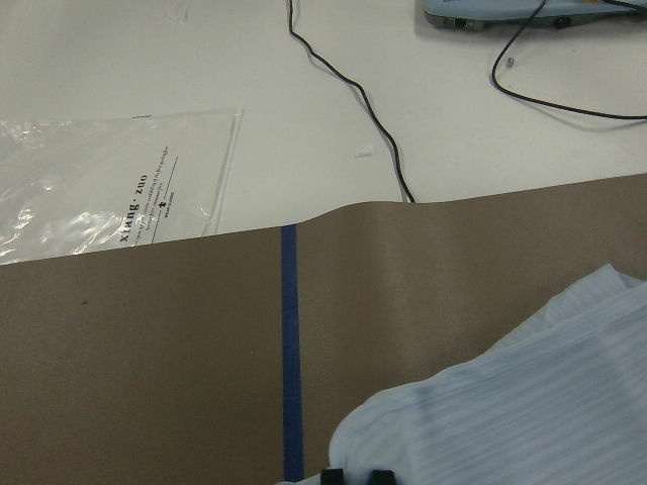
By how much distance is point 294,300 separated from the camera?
27.6cm

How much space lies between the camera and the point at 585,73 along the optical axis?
485 millimetres

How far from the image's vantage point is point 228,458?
9.23 inches

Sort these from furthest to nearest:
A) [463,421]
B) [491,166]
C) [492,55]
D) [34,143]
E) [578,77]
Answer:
[34,143] → [492,55] → [578,77] → [491,166] → [463,421]

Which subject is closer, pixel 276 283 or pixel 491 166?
pixel 276 283

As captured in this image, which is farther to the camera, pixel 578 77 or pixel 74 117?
pixel 74 117

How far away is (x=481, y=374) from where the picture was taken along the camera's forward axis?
0.719 ft

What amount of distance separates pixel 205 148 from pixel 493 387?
15.66 inches

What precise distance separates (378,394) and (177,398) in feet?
0.37

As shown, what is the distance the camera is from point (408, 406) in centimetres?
21.2

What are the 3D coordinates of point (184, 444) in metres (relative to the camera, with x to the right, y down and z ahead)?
(-0.072, 0.102, 0.242)

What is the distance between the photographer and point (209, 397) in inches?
9.95

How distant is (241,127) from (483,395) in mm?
402

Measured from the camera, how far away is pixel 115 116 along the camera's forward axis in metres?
0.57

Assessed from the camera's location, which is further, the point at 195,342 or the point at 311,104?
the point at 311,104

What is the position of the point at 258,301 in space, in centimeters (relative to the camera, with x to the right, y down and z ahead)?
(-3.9, 3.4, 28.0)

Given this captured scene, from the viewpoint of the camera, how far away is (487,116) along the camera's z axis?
0.47 metres

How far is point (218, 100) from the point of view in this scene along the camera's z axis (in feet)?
1.82

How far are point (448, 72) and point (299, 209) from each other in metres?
0.24

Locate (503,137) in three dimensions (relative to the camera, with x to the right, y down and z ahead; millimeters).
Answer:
(174, -104, 455)

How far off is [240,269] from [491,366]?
15.6 centimetres

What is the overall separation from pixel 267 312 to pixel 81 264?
14.0cm

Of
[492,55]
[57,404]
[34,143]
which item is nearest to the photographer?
[57,404]
